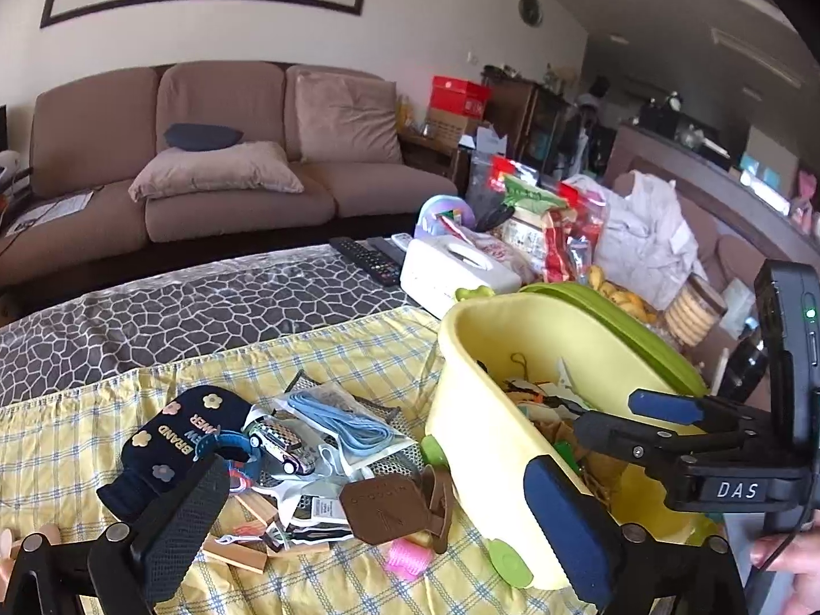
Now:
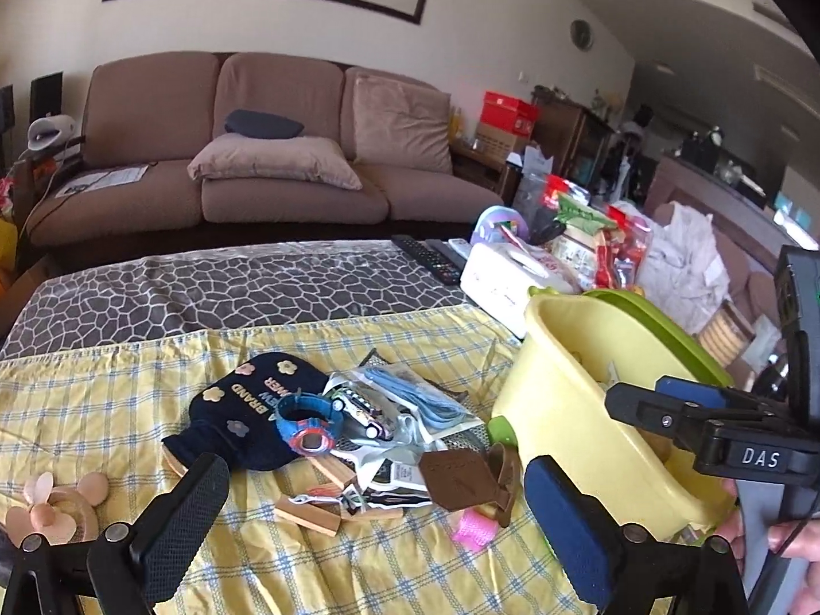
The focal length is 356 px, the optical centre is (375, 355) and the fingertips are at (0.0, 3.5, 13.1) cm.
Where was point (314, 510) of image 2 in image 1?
[240, 550]
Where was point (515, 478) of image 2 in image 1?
[449, 501]
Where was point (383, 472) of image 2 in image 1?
[303, 508]
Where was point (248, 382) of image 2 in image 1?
[174, 422]
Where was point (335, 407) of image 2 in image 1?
[253, 443]
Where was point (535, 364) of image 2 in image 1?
[453, 382]
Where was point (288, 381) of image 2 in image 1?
[214, 416]
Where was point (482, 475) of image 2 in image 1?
[411, 502]
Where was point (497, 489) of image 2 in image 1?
[429, 515]
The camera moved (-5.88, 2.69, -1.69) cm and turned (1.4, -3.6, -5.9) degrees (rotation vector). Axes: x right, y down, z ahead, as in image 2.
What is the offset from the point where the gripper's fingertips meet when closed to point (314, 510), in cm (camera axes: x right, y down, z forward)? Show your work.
Match in image 1: (240, 550)
Lens distortion: too large to triangulate
Depth by eye ≈ 25.1 cm
Right of the camera ≈ -4.7 cm
Down from the camera ≈ 11.9 cm
From the fingertips = (right, down, depth) - fingertips = (-4.7, 11.9, 25.1) - (0.0, 3.5, 13.1) = (-4.7, 8.4, 12.0) cm
Would the fingertips close on that exact spot? no
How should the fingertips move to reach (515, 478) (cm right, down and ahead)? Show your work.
Match in image 1: (449, 501)
Lens distortion: too large to triangulate
Depth by eye ≈ 28.4 cm
Right of the camera ≈ 12.4 cm
Down from the camera ≈ 10.9 cm
From the fingertips = (right, down, depth) - fingertips = (12.4, 10.9, 28.4) - (0.0, 3.5, 13.1) = (12.4, 7.4, 15.3) cm
Would the fingertips close on that exact spot? no
